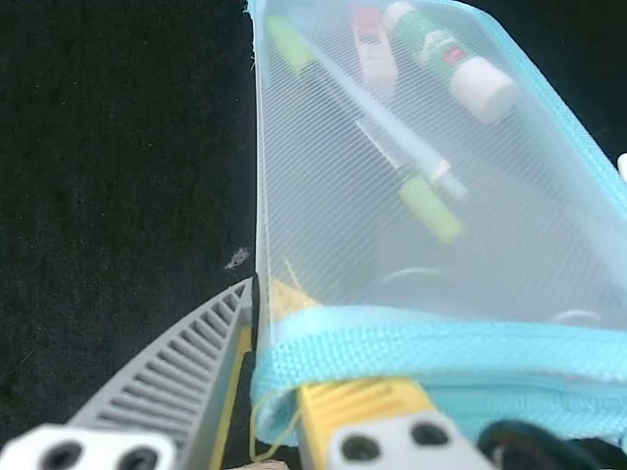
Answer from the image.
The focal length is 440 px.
Question: Distance, the surface at (x=24, y=84) to the surface at (x=43, y=335)?
A. 135mm
B. 88mm
C. 38mm
D. 58mm
Answer: A

Question: What is the depth value of the surface at (x=72, y=282)?
A. 134mm
B. 247mm
Answer: B

Question: How far from the camera would you say the surface at (x=24, y=84) is?
A. 446mm
B. 228mm
C. 117mm
Answer: B

Question: Please report the distance between the lens and the surface at (x=238, y=158).
A. 241mm
B. 1507mm
C. 818mm
D. 443mm
Answer: A

Question: In this picture, how far from the camera is the surface at (x=287, y=67)?
A. 220mm
B. 139mm
Answer: A

Question: The surface at (x=15, y=272) is how far from the camera?
A. 140mm
B. 245mm
C. 428mm
D. 750mm
Answer: B

